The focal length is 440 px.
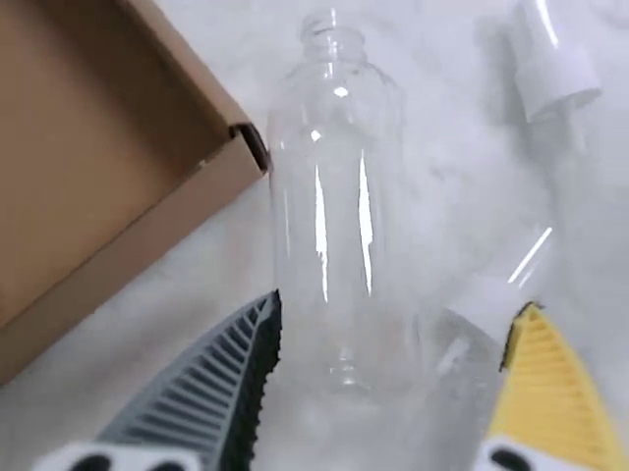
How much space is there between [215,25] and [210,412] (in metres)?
0.15

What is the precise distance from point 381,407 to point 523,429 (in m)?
0.08

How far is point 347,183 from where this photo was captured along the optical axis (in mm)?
169

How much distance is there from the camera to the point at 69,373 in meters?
0.16

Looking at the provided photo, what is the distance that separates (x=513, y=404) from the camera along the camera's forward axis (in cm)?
8.6

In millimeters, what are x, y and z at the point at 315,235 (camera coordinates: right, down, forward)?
(0, 0, 166)

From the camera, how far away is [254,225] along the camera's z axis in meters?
0.17

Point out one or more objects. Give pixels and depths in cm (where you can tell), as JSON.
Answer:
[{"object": "uncapped clear bottle", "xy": [334, 217]}, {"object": "cardboard box", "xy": [99, 167], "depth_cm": 16.4}, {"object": "counter", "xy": [432, 129], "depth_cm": 17.3}]

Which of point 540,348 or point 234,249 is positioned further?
point 234,249

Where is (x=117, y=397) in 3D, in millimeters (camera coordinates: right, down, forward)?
(-70, 57, 157)

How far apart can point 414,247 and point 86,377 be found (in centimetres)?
12.7

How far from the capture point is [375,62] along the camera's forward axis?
17.7 centimetres

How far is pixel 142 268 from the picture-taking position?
0.526ft

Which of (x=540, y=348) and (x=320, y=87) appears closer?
(x=540, y=348)

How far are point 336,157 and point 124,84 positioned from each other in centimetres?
8.5

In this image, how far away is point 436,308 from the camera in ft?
0.54

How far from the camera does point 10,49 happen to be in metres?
0.17
